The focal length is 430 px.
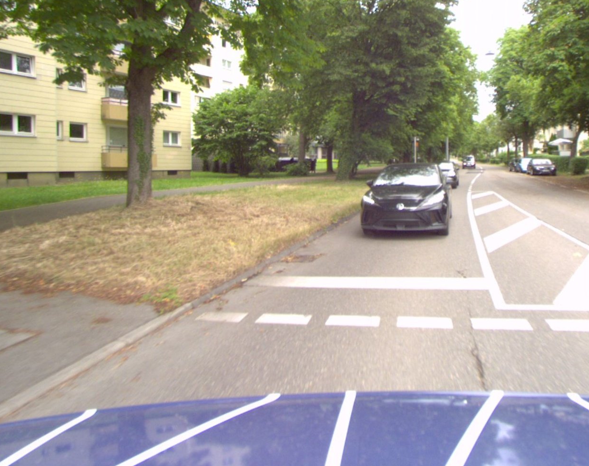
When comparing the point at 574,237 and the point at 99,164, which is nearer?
the point at 574,237

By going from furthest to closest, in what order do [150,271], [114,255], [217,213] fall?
[217,213] > [114,255] > [150,271]

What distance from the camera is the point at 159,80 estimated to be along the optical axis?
1060 cm

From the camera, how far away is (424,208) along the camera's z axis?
8724mm

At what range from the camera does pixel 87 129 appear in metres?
24.3

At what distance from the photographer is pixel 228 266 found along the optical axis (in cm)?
659

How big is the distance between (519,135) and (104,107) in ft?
169

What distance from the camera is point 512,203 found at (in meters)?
14.1

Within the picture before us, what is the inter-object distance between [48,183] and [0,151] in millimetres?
2348

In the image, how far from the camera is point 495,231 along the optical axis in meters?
9.29

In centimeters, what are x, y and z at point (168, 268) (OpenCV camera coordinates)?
(-168, 46, 648)

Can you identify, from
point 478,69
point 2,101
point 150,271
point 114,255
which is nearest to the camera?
point 150,271

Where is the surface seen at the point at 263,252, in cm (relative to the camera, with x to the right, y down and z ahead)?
(-44, 29, 740)

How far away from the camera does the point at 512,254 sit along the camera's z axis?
715 cm

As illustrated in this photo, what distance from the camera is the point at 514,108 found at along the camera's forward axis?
1777 inches

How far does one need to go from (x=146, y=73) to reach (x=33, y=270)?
5495 mm

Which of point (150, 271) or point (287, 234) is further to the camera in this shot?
point (287, 234)

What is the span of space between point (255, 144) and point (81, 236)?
21.1 meters

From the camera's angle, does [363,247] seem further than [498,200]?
No

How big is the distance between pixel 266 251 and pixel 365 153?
18.4 m

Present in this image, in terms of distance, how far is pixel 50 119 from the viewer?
2115cm

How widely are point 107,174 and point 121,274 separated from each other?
21.1m

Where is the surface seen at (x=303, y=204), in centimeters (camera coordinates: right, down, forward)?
(37, -88, 1313)
